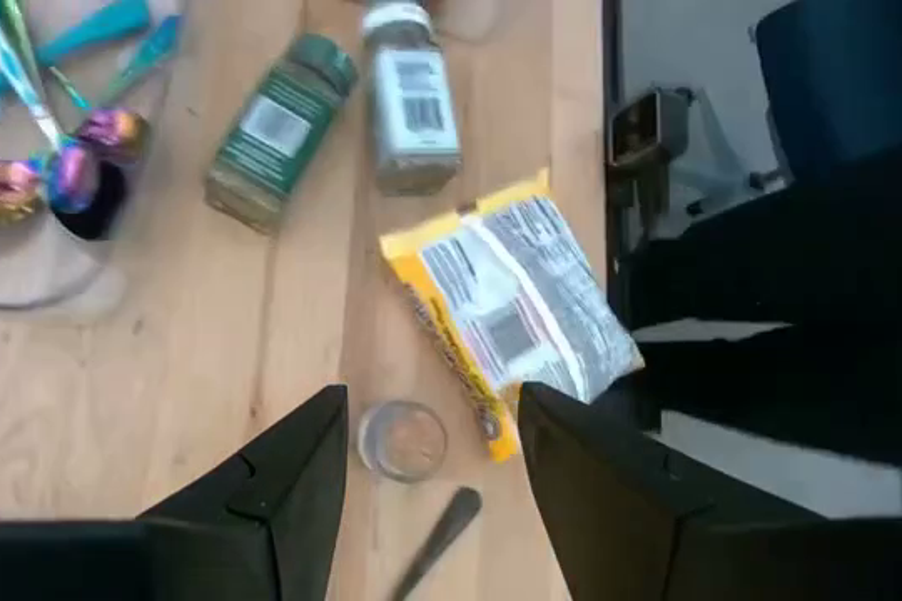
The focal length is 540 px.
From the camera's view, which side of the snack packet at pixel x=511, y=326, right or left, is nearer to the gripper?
left

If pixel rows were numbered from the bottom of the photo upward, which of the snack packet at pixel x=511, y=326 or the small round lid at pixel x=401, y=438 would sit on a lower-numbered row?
the small round lid

